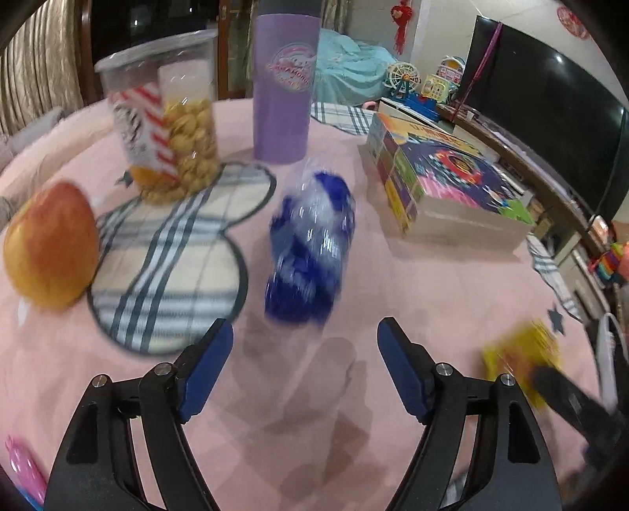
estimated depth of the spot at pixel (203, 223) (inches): 7
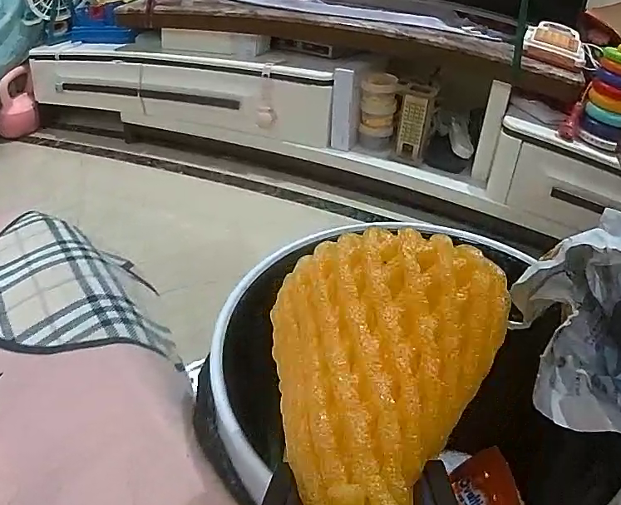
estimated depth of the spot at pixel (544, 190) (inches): 42
